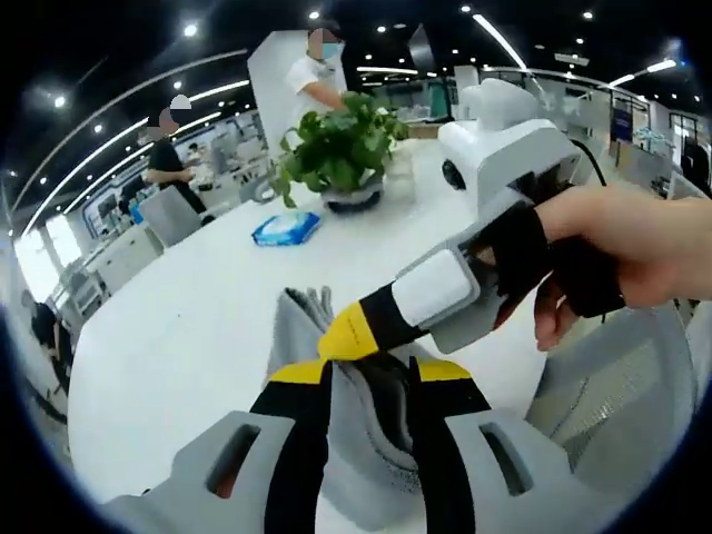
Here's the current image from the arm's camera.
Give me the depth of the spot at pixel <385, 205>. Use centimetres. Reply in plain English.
Along the camera's viewing axis, the spot at pixel <385, 205> is 63.6 cm out.
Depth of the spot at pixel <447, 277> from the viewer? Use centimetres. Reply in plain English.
The camera is separated from the spot at pixel <447, 277> by 8.0 cm.
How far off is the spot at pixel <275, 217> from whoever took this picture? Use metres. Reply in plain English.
Seen from the camera, the spot at pixel <275, 217> lies at a depth of 0.630 m.
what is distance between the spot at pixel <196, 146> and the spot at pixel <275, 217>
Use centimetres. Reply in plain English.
The estimated distance from the spot at pixel <275, 217> to the spot at pixel <196, 146> is 559.9 cm.
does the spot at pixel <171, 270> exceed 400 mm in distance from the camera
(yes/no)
Yes
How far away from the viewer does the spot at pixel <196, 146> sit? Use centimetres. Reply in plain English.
Measured from the camera, the spot at pixel <196, 146> is 400.9 cm away.
